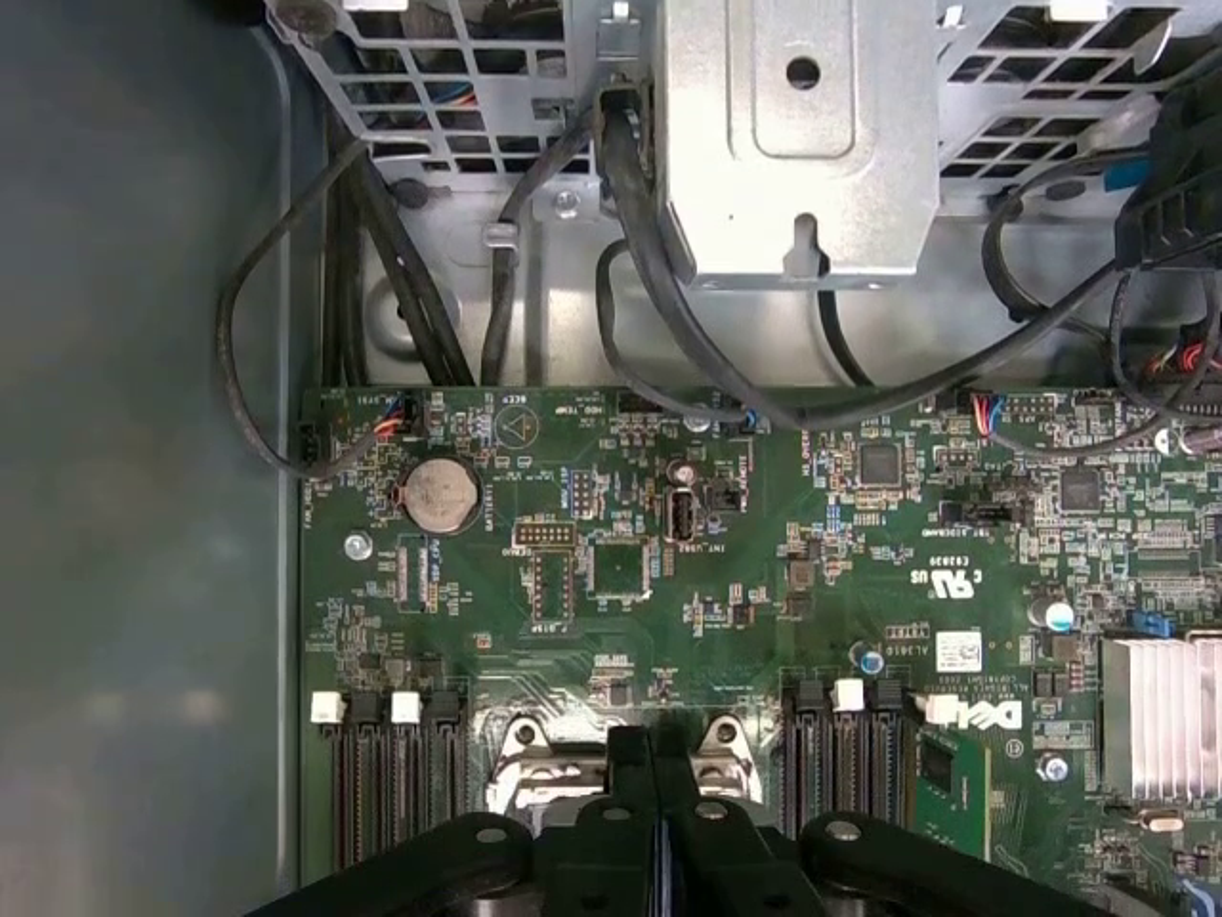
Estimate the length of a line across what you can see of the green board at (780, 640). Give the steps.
Physical span ≈ 22.4 cm
Opposite edges: (302, 631), (1098, 647)
Apparent span = √((1098 - 302)² + (647 - 631)²) = 796 px
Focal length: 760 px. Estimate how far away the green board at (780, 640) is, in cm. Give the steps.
Distance = focal length · physical span / apparent span = 760 · 22.4 / 796 = 21.4 cm
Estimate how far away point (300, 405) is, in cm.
20.9
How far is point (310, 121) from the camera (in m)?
0.209
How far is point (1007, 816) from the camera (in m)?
0.212
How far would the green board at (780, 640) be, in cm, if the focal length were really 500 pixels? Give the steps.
Distance = focal length · physical span / apparent span = 500 · 22.4 / 796 = 14.1 cm
